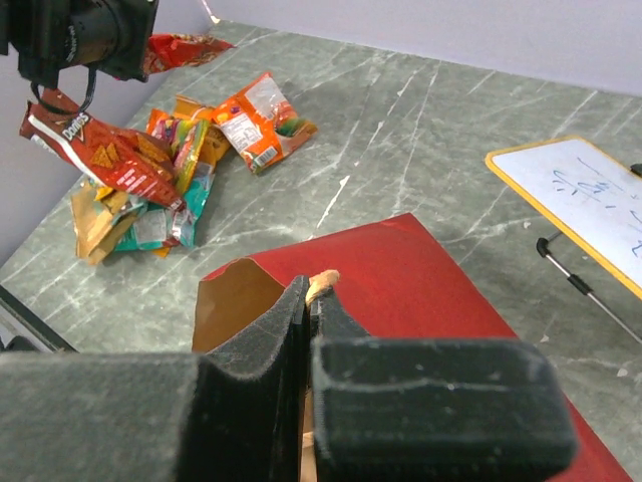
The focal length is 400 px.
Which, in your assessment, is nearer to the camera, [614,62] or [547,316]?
[547,316]

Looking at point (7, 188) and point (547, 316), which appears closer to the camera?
point (547, 316)

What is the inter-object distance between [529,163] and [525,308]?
170 millimetres

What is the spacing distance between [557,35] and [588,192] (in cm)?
27.5

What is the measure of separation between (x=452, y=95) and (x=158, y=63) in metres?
0.439

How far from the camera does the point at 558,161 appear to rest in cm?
44.9

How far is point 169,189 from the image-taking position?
0.573m

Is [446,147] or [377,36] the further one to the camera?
[377,36]

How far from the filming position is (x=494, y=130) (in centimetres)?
58.6

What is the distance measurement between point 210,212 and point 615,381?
580mm

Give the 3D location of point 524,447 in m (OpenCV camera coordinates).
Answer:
(0.018, 0.020, 0.037)

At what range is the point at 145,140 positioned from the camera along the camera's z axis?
0.589m

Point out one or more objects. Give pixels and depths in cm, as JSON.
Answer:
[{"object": "dark-red chip bag", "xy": [95, 151], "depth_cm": 54.0}]

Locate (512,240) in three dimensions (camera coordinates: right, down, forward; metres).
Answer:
(0.236, 0.003, 0.505)

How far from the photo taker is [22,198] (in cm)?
71.9

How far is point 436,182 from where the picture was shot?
0.569 m

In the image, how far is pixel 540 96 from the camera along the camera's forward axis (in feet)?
1.948

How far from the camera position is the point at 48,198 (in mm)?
758
